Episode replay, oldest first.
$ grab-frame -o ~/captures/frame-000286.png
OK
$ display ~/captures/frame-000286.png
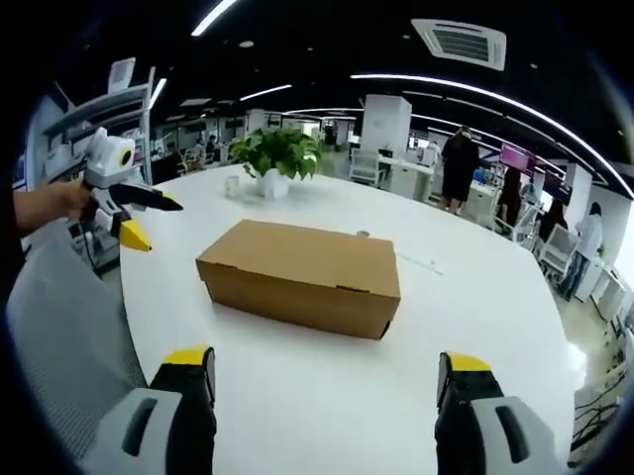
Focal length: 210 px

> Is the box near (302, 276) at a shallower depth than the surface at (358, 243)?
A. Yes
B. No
A
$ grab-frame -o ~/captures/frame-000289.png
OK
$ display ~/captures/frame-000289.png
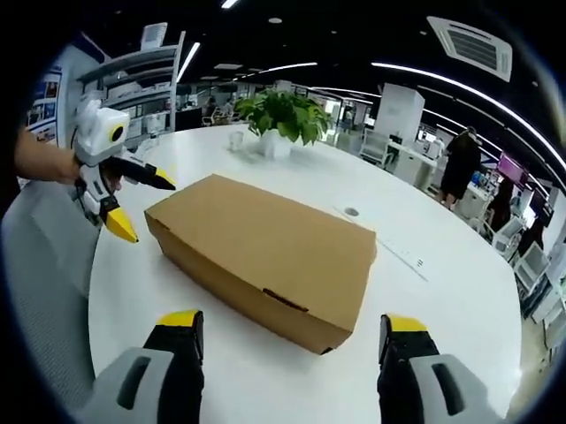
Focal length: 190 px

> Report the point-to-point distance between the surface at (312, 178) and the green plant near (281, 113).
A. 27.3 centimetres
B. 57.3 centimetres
A
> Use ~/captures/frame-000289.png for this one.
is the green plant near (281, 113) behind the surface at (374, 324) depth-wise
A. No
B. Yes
B
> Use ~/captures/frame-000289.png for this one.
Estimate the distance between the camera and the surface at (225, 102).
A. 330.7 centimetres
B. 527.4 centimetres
B
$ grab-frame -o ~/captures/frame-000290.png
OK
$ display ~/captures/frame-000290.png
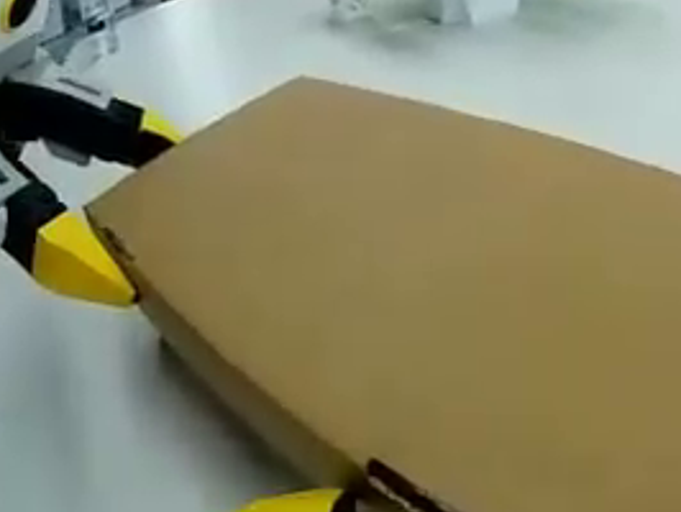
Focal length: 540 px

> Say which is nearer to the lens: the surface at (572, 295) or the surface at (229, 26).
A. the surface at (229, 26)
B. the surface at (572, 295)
B
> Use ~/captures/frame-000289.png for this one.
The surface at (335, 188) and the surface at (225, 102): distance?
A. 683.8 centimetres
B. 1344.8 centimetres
A
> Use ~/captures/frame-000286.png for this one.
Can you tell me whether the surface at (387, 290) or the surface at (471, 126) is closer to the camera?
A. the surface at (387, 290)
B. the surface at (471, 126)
A
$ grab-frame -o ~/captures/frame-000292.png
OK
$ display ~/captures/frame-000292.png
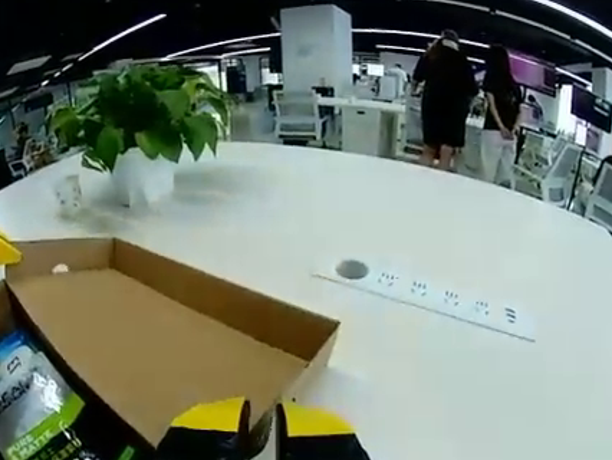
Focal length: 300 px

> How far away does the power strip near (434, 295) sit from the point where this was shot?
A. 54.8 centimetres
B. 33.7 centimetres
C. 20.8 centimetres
B
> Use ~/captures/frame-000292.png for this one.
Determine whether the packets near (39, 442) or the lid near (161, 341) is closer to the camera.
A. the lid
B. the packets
B
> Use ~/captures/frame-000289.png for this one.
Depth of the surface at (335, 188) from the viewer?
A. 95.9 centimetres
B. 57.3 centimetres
B
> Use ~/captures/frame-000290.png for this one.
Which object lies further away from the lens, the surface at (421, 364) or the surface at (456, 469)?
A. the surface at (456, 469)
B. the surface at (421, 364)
B
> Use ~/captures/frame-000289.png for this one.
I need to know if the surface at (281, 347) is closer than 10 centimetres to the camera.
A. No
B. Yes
A
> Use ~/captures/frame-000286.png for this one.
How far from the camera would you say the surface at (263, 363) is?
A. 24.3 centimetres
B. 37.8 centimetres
A
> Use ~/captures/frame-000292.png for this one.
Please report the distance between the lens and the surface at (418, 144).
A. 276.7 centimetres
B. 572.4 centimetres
A
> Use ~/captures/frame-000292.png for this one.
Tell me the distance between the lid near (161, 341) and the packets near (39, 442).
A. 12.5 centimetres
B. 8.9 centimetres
A
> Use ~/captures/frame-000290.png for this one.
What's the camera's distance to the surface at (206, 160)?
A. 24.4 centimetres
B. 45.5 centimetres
A
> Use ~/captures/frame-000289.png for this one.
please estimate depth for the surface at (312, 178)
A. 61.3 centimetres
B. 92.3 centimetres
A
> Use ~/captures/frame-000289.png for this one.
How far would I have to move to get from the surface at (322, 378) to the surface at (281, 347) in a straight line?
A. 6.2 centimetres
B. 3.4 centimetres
A
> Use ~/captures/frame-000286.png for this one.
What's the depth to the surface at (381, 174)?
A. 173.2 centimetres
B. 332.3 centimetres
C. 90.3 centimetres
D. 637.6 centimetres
B
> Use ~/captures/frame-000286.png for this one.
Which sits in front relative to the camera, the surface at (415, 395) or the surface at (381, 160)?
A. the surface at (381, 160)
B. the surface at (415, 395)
B
